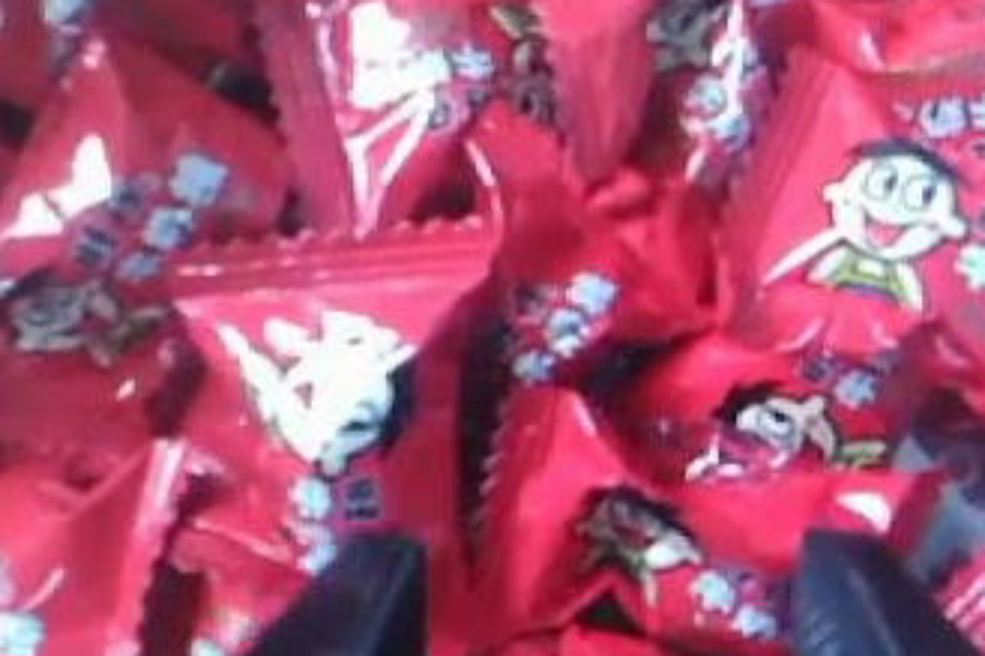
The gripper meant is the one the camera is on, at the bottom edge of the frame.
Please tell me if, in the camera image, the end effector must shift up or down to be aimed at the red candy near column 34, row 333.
up

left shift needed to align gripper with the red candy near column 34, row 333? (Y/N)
Y

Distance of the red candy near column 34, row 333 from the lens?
14.0 cm

